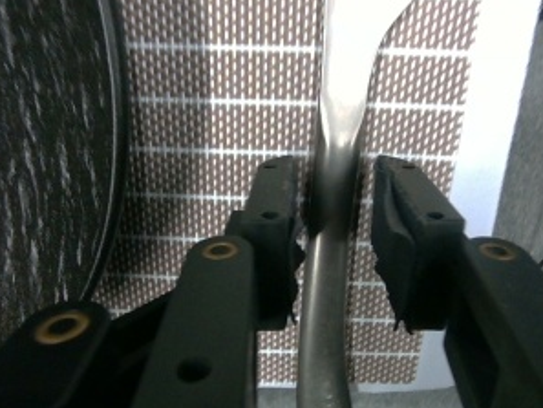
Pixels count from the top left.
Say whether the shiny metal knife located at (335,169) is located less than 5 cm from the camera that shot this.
No.

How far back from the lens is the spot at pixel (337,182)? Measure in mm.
Its depth is about 103 mm.

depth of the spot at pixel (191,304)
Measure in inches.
Roughly 2.4 in from the viewpoint.

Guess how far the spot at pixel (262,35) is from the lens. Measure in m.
Roughly 0.097 m.

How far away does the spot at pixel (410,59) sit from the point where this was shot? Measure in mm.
Looks like 95 mm.

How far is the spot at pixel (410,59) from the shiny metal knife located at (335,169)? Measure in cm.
About 3.3 cm.

